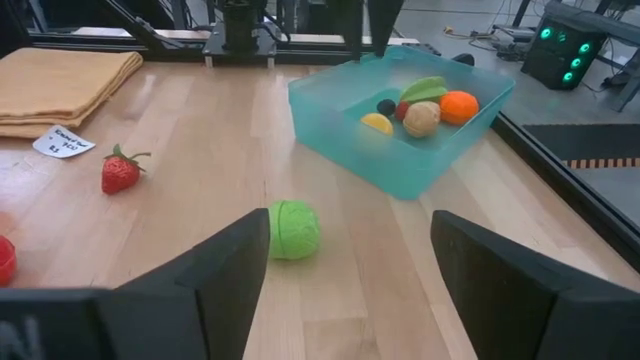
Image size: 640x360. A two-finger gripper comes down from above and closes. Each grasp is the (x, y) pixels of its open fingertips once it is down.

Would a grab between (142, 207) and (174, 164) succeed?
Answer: No

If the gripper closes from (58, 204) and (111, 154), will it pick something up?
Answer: No

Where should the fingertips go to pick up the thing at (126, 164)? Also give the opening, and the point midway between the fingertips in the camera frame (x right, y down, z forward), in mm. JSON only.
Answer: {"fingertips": [[89, 189], [153, 170]], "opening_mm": 56, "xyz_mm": [-189, 3, 311]}

